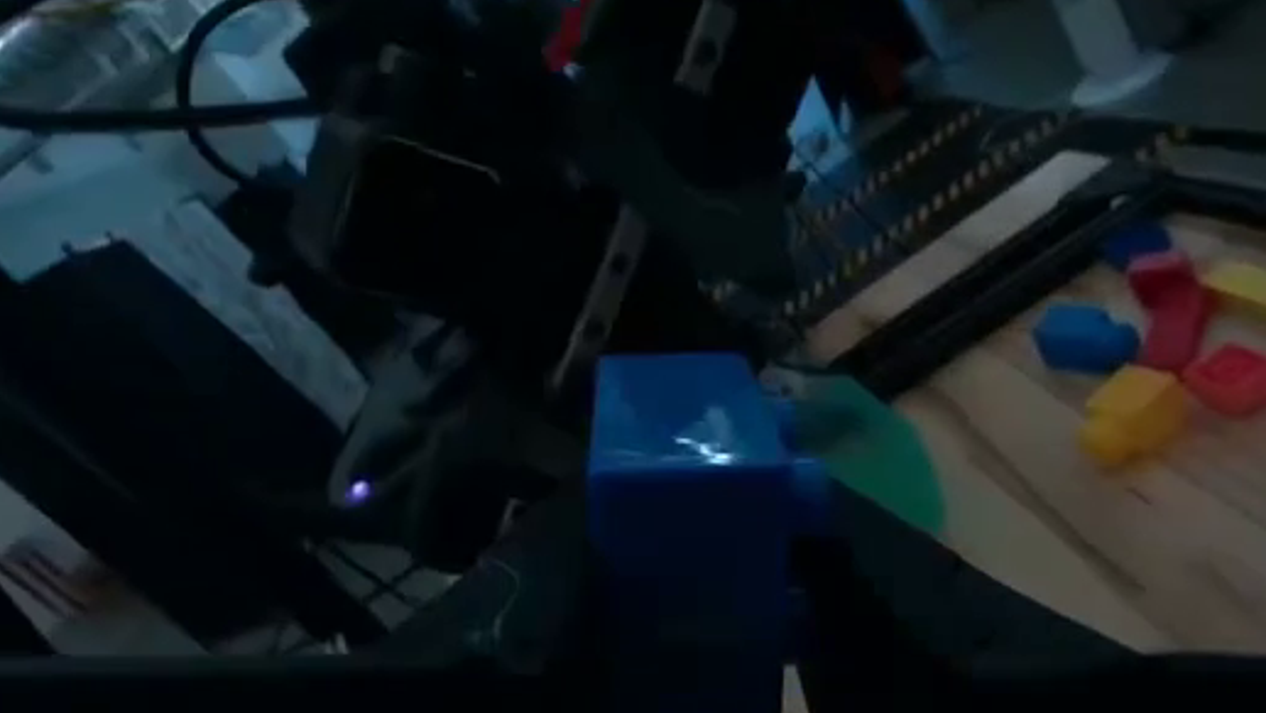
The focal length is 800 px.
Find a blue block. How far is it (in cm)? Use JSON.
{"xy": [1086, 341], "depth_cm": 50.7}
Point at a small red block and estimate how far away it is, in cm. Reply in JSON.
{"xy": [1237, 383], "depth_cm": 42.3}
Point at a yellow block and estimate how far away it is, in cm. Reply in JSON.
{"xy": [1252, 290], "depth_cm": 47.3}
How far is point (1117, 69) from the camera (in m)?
2.630
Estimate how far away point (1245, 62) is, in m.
2.286
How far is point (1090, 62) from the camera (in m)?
2.650
